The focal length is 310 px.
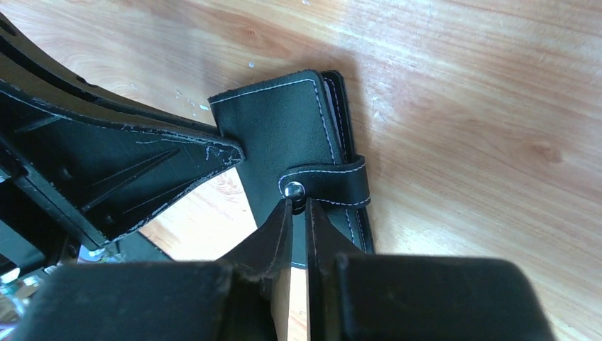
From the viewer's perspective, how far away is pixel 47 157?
0.121m

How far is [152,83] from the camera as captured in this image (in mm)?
217

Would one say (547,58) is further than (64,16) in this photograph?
No

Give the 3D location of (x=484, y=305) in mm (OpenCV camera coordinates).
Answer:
(19, 14, 30)

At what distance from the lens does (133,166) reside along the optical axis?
5.63 inches

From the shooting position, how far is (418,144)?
0.128 m

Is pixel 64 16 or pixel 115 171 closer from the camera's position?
pixel 115 171

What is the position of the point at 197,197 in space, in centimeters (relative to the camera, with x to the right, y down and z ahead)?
(-8.3, 2.4, 25.2)

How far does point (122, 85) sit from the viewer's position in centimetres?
24.2

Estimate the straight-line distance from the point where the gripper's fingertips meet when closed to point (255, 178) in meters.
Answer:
0.029

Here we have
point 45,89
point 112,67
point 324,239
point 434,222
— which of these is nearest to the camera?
point 324,239

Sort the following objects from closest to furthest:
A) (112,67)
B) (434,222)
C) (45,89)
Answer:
(45,89) < (434,222) < (112,67)

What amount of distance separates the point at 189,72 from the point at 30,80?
0.290 feet

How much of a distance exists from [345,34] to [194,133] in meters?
0.084

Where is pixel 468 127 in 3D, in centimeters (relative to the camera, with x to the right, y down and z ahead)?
(6.4, -1.6, 11.4)

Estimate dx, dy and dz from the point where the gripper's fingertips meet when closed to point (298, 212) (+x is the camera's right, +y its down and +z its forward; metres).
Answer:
(0.006, -0.001, -0.029)

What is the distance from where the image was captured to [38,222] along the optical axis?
0.401 feet

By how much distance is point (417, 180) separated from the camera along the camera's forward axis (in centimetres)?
13.5

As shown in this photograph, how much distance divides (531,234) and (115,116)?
17.7 centimetres

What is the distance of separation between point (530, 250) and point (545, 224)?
0.014 m

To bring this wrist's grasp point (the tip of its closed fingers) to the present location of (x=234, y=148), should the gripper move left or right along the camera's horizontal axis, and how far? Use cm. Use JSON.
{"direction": "left", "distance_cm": 2.8}

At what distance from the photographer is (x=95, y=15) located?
22.1cm

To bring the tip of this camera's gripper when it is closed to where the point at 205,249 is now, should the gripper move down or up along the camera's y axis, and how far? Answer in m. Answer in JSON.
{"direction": "down", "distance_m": 0.058}

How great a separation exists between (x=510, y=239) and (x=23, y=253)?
0.195 meters

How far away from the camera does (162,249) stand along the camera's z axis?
13.77 inches

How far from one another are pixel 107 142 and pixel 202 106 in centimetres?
7.4

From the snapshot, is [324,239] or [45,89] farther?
[45,89]
